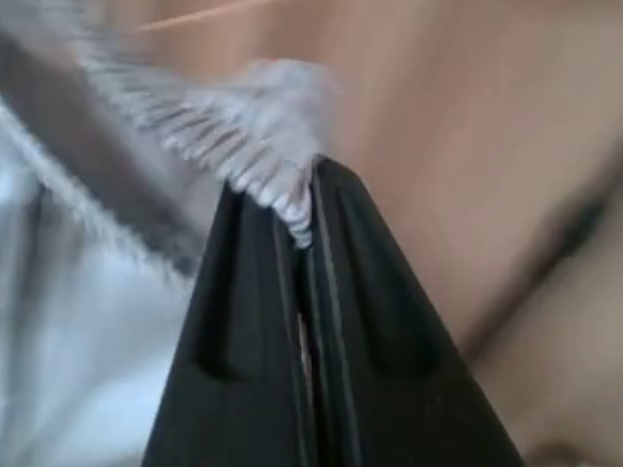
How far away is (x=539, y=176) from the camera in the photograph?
69.8 cm

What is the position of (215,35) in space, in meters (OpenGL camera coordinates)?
(-0.117, 0.243, -0.787)

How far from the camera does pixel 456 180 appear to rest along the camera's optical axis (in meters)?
0.753

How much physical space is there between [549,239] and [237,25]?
42.6 cm

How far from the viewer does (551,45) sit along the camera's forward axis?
1.997ft

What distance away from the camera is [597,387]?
0.844m

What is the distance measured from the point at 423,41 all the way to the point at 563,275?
1.009 ft

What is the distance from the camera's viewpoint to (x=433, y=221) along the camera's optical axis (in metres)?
0.803

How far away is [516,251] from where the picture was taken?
2.535ft

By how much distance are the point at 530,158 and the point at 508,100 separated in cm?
6.8

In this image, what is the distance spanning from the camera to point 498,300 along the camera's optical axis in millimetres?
830

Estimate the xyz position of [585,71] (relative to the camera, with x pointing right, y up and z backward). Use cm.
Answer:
(24.5, 14.6, -60.9)

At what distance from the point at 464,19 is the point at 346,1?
123mm

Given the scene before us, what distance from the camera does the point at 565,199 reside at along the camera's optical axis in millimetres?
700

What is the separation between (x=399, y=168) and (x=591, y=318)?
27.4 centimetres

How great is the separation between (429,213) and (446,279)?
0.341ft

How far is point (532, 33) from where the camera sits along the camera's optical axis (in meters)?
0.610

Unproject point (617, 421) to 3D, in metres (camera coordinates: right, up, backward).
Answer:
(0.377, -0.232, -0.863)
